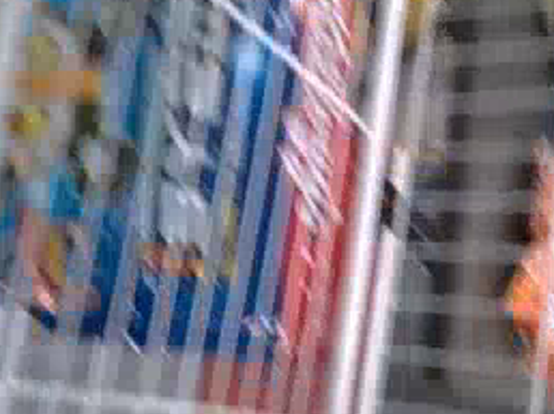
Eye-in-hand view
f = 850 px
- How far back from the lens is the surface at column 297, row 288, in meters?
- 0.439 m
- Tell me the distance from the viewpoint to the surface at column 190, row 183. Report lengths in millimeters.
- 404 mm
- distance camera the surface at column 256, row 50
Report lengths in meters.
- 0.416 m
